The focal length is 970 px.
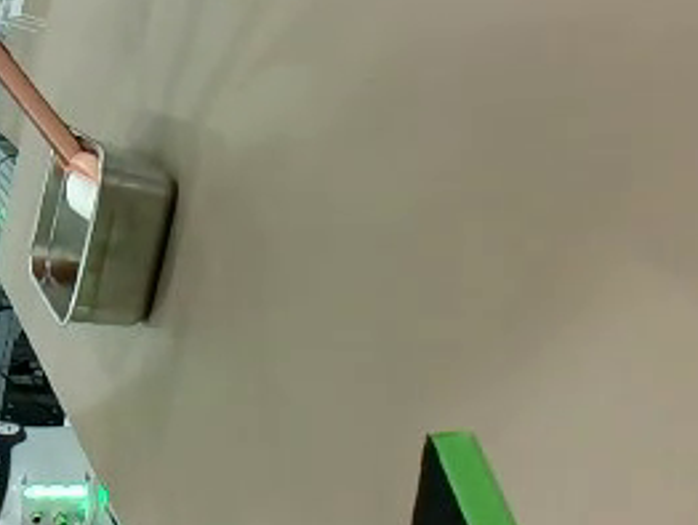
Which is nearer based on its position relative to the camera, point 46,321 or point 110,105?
point 110,105

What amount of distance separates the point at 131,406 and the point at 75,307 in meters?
0.084

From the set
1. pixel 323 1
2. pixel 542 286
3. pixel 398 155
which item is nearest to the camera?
pixel 542 286

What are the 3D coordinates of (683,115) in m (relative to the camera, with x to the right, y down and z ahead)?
(0.100, -0.042, 0.274)

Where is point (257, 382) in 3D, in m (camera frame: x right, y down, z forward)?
(-0.046, 0.061, 0.489)

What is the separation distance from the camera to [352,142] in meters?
0.443

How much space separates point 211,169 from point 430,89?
23.0cm

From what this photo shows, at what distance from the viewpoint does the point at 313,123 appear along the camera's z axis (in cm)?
48.0

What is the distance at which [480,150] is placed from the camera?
359 mm

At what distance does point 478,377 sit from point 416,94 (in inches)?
5.05

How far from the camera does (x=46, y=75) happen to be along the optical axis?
1.126m

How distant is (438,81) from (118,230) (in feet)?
0.966

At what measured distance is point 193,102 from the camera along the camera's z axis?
2.108ft

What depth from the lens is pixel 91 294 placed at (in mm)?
616

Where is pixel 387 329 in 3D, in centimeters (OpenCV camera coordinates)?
(1.6, 2.7, 39.3)

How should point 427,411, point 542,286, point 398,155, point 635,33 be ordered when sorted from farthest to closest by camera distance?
point 398,155, point 427,411, point 542,286, point 635,33

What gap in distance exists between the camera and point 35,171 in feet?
3.517

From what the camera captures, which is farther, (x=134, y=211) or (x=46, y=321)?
(x=46, y=321)

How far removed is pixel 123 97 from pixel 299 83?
1.122 ft

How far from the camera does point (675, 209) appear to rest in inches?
10.73

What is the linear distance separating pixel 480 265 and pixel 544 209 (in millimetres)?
37

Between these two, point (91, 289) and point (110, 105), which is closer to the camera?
point (91, 289)

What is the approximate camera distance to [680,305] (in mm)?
266
